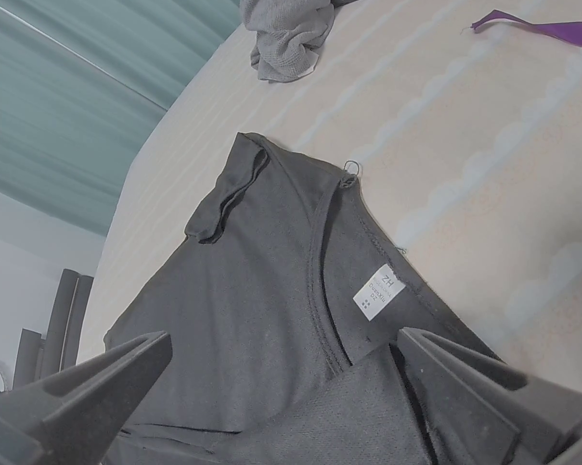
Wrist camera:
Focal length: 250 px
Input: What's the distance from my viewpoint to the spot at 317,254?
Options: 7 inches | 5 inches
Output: 7 inches
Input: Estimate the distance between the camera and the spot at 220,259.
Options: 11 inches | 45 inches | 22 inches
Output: 11 inches
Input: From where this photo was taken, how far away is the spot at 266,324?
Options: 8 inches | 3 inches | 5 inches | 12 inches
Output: 8 inches
